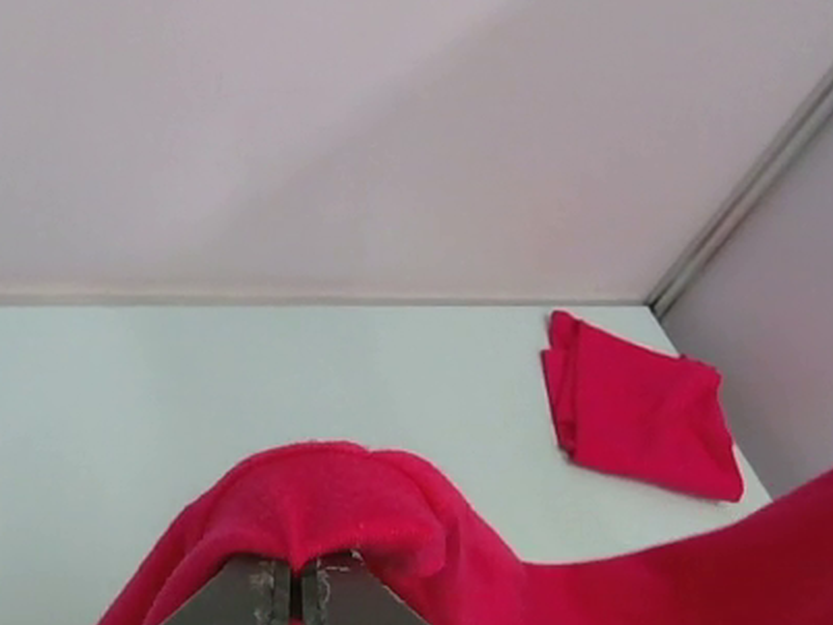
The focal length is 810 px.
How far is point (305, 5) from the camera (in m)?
0.687
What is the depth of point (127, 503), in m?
0.745
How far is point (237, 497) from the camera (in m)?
0.127
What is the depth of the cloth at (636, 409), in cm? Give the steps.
True size ≈ 22.6 cm
Edge pixels: (545, 379), (732, 441)
Apparent size = √((732 - 545)² + (441 - 379)²) = 197 px
Depth = focal length × true size / apparent size = 810 × 22.6 / 197 = 92.9 cm
